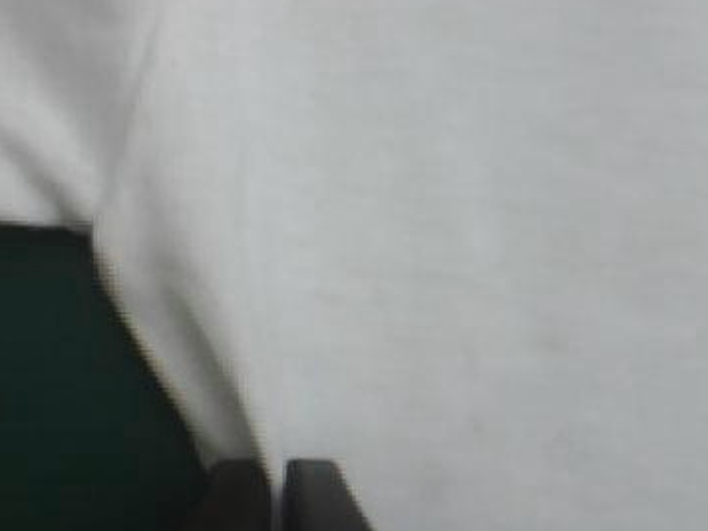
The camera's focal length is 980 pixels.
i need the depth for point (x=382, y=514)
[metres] 0.131 metres.
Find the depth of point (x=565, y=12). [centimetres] 14.6 centimetres.
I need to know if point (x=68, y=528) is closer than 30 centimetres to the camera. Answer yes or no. Yes.
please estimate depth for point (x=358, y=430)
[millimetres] 132 millimetres.
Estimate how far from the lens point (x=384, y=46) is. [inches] 5.6 inches.
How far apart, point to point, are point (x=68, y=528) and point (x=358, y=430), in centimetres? 4.0 centimetres.
